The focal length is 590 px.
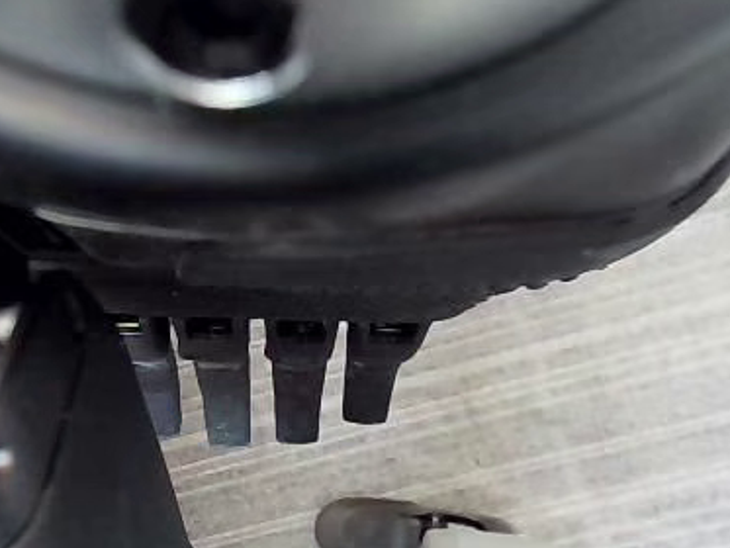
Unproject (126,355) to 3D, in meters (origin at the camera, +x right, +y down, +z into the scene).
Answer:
(-0.029, 0.010, 0.069)

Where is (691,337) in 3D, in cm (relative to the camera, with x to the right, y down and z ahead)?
(31.9, 6.7, 62.5)

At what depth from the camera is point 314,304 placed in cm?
9.0

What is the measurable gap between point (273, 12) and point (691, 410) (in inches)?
26.02

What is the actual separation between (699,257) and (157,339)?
2.117 ft

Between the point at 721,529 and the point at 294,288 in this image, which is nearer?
the point at 294,288

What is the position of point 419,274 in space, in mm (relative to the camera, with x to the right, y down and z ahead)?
(6, 0, 74)

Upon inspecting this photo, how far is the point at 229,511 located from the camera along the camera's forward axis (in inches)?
23.24

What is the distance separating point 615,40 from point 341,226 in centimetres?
2.8

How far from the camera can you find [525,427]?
0.604 metres

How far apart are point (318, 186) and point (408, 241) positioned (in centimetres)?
1.4

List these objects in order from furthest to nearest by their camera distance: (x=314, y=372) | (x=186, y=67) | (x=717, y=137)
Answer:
(x=314, y=372) > (x=717, y=137) > (x=186, y=67)

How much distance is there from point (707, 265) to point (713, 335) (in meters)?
0.071

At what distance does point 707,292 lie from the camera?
637mm

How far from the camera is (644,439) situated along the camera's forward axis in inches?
23.55

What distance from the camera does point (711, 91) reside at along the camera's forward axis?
6.9 cm

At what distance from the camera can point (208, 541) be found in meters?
0.583

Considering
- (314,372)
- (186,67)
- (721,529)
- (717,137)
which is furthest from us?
(721,529)

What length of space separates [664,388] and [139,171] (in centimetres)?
65.2

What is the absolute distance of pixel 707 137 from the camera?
75 millimetres

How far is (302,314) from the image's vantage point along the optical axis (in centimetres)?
9.2

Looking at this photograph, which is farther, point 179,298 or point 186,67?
point 179,298
